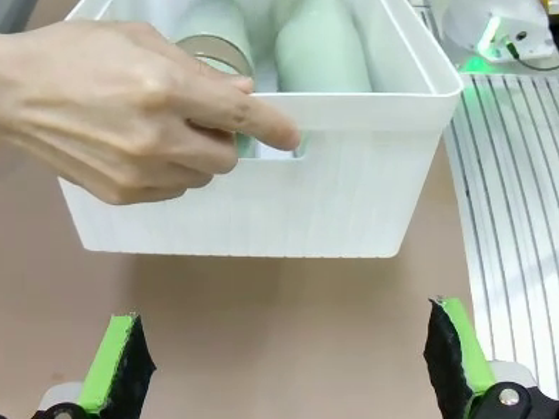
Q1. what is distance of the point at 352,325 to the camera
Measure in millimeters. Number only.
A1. 496

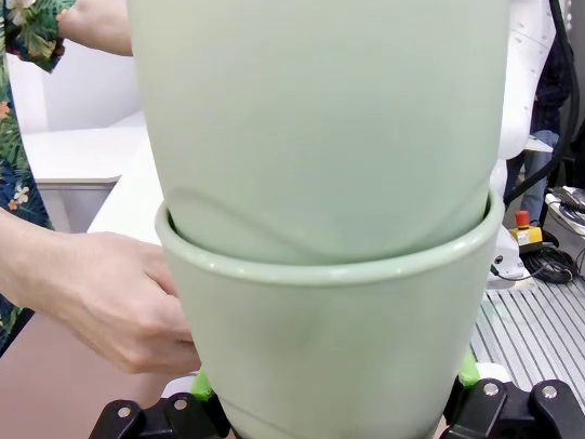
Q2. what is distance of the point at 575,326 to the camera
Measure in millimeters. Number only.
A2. 658

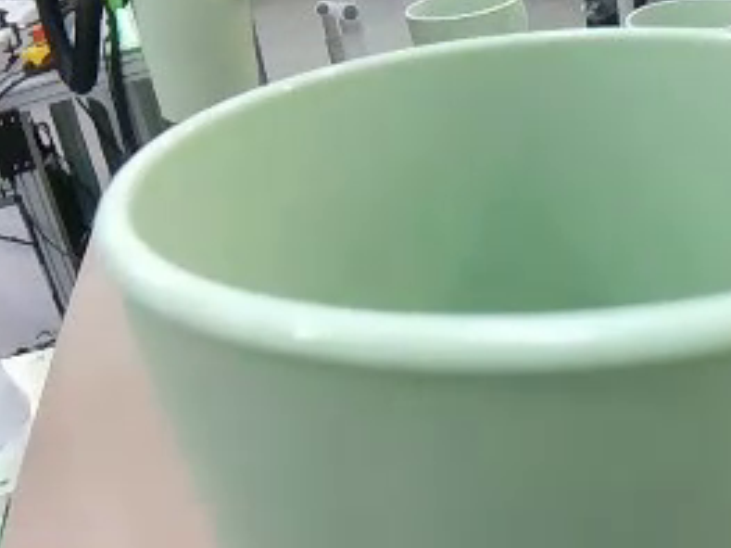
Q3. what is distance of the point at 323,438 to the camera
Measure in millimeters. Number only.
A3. 64

